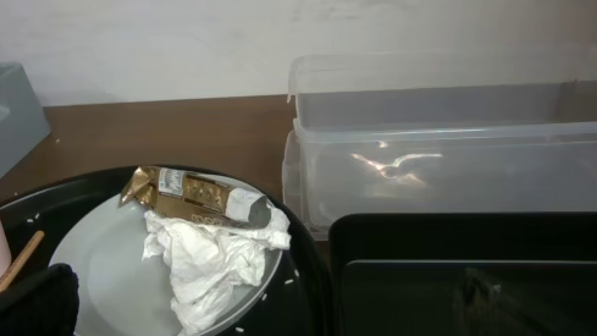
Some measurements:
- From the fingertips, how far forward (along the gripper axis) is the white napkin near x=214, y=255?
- Roughly 6.0in ahead of the tips.
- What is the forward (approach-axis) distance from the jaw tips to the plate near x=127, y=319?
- 5.2in.
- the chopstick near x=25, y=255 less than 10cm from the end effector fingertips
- No
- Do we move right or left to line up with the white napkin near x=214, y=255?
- Hmm, left.
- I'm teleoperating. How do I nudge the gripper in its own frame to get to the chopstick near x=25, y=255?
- You'd move 8.2in left, 6.4in down and 7.7in forward.
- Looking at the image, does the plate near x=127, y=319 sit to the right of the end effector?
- No
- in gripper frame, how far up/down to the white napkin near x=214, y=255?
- Move 4.8in down.
